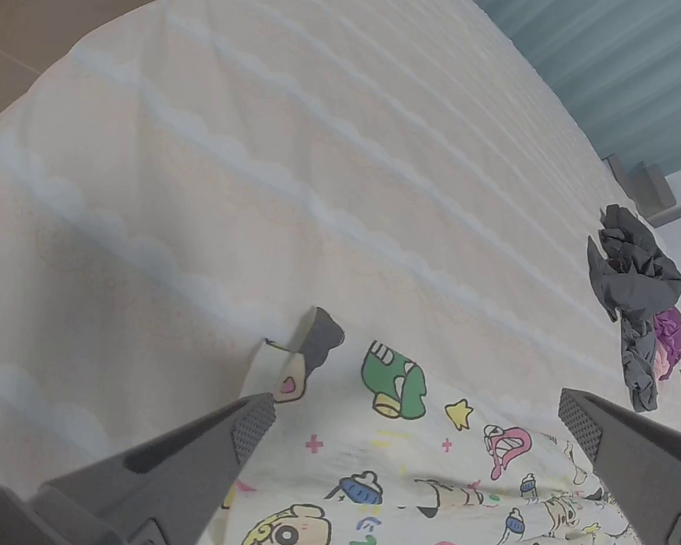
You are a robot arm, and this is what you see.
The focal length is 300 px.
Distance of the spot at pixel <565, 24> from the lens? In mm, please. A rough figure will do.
It's roughly 761 millimeters from the lens.
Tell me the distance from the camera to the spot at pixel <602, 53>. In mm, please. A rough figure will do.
Maybe 784 millimeters.
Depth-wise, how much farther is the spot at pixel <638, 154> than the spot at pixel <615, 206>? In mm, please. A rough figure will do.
596 millimeters farther.
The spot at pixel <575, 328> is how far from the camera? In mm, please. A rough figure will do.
Somewhere near 308 millimeters.
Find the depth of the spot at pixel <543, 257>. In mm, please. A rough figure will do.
Depth: 317 millimeters.
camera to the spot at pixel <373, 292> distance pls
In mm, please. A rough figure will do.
About 185 millimeters from the camera.
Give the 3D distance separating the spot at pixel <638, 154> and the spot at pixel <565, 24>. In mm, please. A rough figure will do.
My estimate is 1012 millimeters.
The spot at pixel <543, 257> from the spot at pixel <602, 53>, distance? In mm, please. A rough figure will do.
roughly 1356 millimeters
